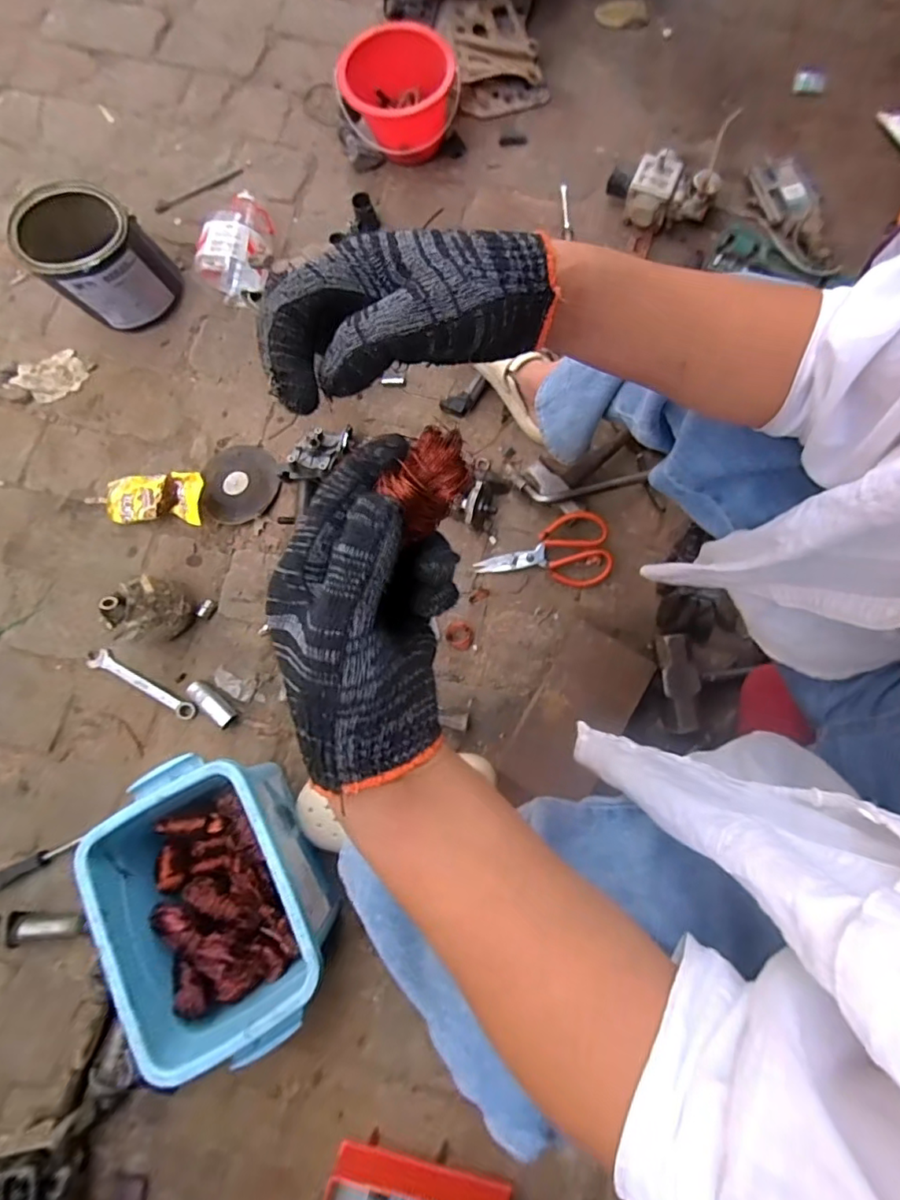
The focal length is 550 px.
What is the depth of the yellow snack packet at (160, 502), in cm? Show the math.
Edges: (104, 497), (200, 499)
True span across the line of sight ≈ 14.4 cm
Span in pixels = √((200 − 104)² + (499 − 497)²) = 96 px
Depth = focal length × true span / span in pixels = 550 × 14.4 / 96 = 82.5 cm
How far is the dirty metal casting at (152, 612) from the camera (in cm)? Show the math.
Edges: (97, 608), (196, 608)
True span across the line of sight ≈ 13.7 cm
Span in pixels = 196 − 97 = 99 px
Depth = focal length × true span / span in pixels = 550 × 13.7 / 99 = 76.1 cm
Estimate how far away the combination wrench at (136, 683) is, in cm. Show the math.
Edges: (90, 655), (197, 714)
True span across the line of sight ≈ 17.5 cm
Span in pixels = √((197 − 90)² + (714 − 655)²) = 122 px
Depth = focal length × true span / span in pixels = 550 × 17.5 / 122 = 78.9 cm
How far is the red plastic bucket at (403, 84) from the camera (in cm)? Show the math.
Edges: (398, 20), (398, 164)
True span across the line of sight ≈ 23.8 cm
Span in pixels = 164 − 20 = 144 px
Depth = focal length × true span / span in pixels = 550 × 23.8 / 144 = 90.9 cm
